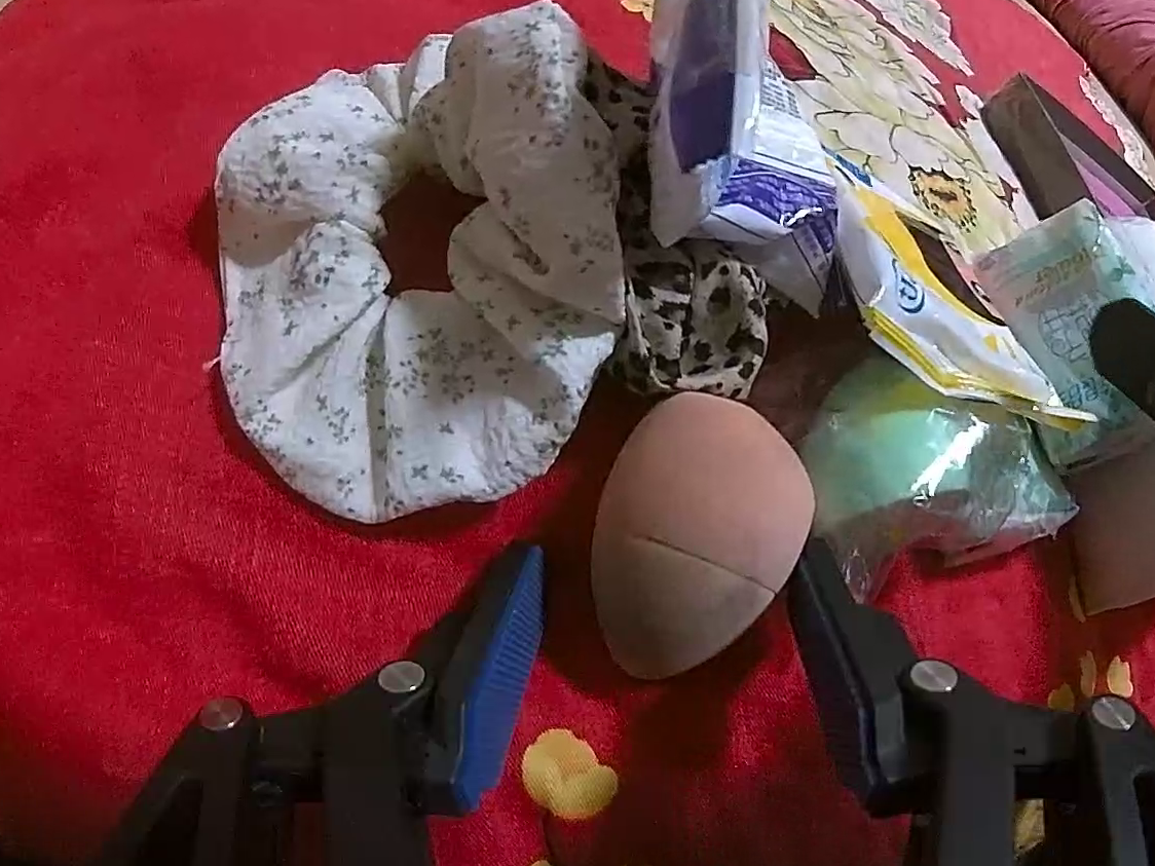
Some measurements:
### To widen the gap between the white scrunchie and the beige makeup sponge by nudging only the beige makeup sponge, which side of the beige makeup sponge do you touch, right or left, in the camera's view?
Left.

### To blur out the white scrunchie for privacy, which half of the image can stay sharp, left or right?
Right.

